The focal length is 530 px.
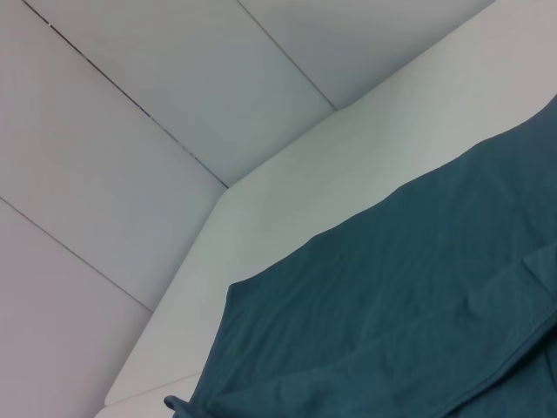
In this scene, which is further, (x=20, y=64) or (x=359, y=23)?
(x=20, y=64)

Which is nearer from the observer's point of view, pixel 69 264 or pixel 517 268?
pixel 517 268

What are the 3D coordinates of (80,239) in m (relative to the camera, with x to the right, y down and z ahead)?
(-0.400, 0.057, 1.046)

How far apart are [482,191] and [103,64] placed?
91.1cm

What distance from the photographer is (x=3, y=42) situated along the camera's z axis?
1.04 metres

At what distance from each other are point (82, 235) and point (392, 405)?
80.8 centimetres

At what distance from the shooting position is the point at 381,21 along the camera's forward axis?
35.97 inches

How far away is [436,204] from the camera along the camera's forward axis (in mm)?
561

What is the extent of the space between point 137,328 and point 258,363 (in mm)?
529

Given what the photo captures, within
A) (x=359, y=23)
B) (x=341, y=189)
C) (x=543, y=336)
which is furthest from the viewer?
(x=359, y=23)

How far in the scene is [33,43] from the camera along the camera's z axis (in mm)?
1084

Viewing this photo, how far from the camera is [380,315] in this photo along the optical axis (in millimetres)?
499

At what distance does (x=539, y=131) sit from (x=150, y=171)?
2.911 ft

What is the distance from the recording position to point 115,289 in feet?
3.48

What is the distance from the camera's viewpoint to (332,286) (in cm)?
60.4

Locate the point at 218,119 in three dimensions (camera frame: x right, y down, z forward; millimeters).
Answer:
(-145, -206, 1185)

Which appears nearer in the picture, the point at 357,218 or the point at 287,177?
the point at 357,218

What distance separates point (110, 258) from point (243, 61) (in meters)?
0.48

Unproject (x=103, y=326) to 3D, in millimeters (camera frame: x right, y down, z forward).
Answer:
(-346, 220, 1017)

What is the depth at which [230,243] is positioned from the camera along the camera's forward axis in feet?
3.32

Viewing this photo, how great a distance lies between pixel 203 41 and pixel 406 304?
0.75m

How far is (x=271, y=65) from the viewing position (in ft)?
3.42

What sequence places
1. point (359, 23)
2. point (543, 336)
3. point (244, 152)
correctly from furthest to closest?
point (244, 152) → point (359, 23) → point (543, 336)
